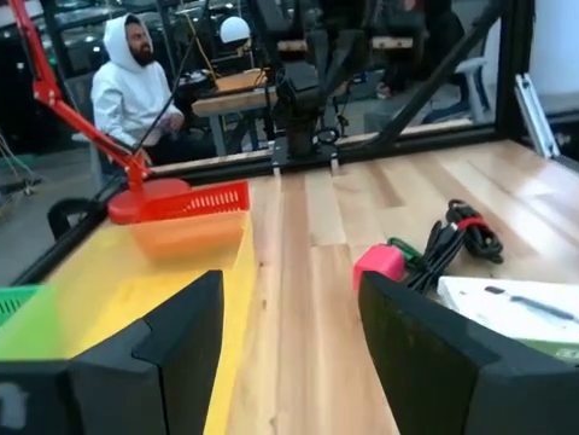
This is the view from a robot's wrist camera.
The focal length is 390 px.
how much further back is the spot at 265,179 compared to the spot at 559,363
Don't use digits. sixty-seven centimetres
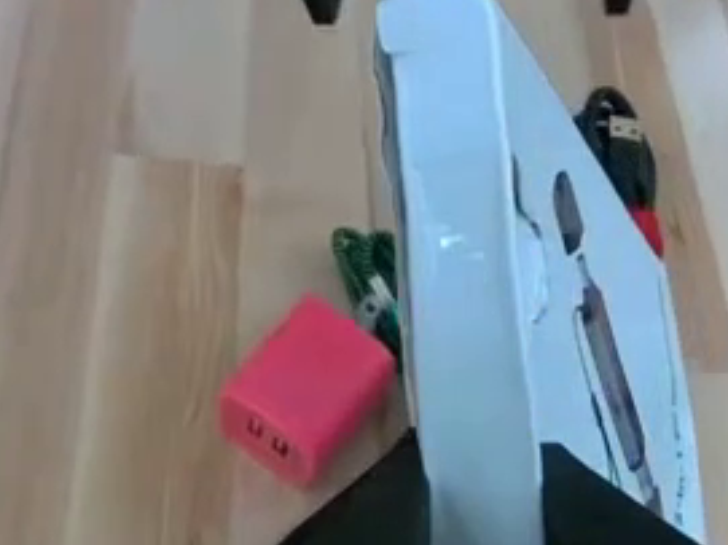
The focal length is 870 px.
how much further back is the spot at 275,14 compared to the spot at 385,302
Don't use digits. eight centimetres
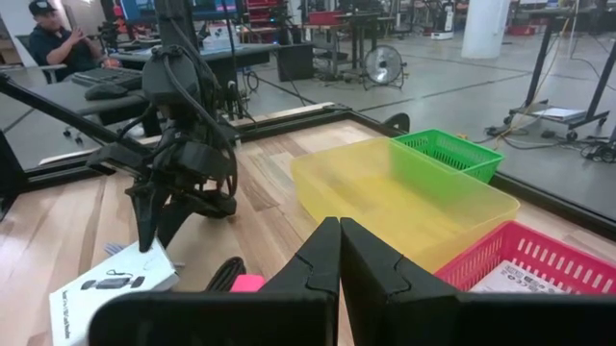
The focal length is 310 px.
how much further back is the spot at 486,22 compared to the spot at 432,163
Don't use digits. three hundred forty centimetres
